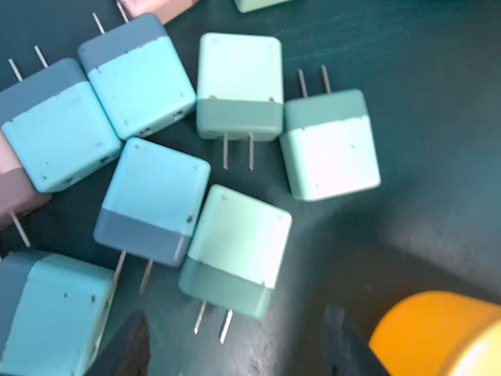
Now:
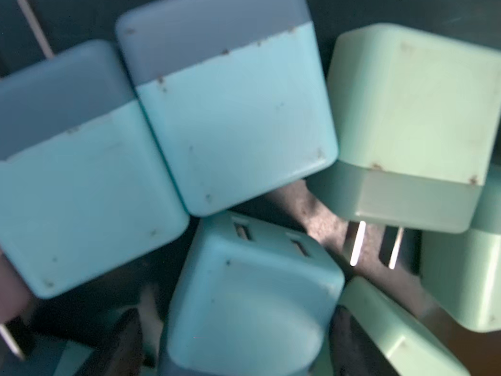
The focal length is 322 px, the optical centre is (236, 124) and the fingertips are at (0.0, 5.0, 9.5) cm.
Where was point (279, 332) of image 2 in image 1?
[168, 193]
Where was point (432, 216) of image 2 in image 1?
[254, 123]
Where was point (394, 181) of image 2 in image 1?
[226, 105]
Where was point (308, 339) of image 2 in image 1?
[187, 200]
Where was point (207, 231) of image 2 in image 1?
[128, 142]
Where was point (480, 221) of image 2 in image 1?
[288, 125]
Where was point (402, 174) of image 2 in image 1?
[229, 100]
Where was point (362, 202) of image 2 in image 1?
[210, 118]
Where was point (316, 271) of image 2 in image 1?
[191, 161]
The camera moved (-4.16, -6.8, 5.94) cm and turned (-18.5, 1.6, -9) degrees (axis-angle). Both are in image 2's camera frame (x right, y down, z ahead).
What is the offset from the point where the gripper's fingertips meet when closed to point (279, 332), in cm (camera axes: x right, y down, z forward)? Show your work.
Match in image 1: (168, 193)
Lens distortion: small
With the camera's turn undone = (168, 193) rotated by (18.5, -1.6, 9) degrees = (158, 76)
Disparity in y = 76 - 332 = -256 px
Pixels from centre = 76 - 124 = -48 px
Depth = (focal length * move down - pixels from centre * move ahead) / disparity = (322 * (-6.8) - (-48) * 5.94) / (-256) = (-2189.6 - (-285.12)) / (-256) = -1904.48 / (-256) = 7.4 cm
Right of the camera: about 1.0 cm
Down from the camera: about 4.5 cm
Offset = (right, down, depth) - fingertips = (1.0, 4.5, 7.4) - (0.0, 5.0, 9.5) = (1.0, -0.5, -2.1) cm
Would the fingertips close on that exact spot? maybe
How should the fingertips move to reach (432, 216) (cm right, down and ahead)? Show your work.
Match in image 1: (254, 123)
Lens distortion: small
With the camera's turn undone = (254, 123) rotated by (18.5, -1.6, 9) degrees = (254, 18)
Disparity in y = 18 - 216 = -198 px
Pixels from centre = 18 - 124 = -106 px
Depth = (focal length * move down - pixels from centre * move ahead) / disparity = (322 * (-6.8) - (-106) * 5.94) / (-198) = (-2189.6 - (-629.64)) / (-198) = -1559.96 / (-198) = 7.9 cm
Right of the camera: about 4.8 cm
Down from the camera: about 2.1 cm
Offset = (right, down, depth) - fingertips = (4.8, 2.1, 7.9) - (0.0, 5.0, 9.5) = (4.8, -2.9, -1.6) cm
Would the fingertips close on that exact spot? no
